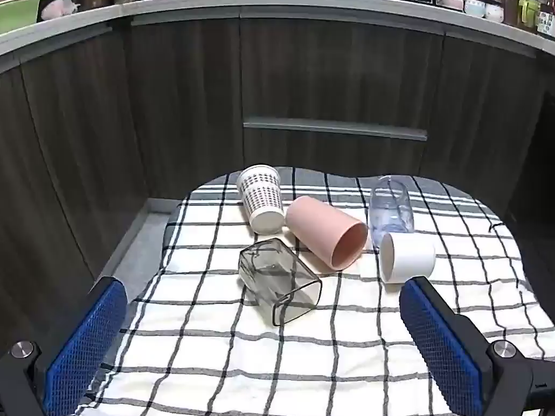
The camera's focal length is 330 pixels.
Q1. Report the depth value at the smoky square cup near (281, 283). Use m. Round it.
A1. 0.38 metres

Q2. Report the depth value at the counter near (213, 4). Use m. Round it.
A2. 0.83 metres

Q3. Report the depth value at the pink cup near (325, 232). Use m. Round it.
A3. 0.43 metres

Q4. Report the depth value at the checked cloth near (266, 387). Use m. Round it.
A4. 0.30 metres

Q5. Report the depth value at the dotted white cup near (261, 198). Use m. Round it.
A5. 0.50 metres

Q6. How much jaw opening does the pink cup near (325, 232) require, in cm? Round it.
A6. 7 centimetres

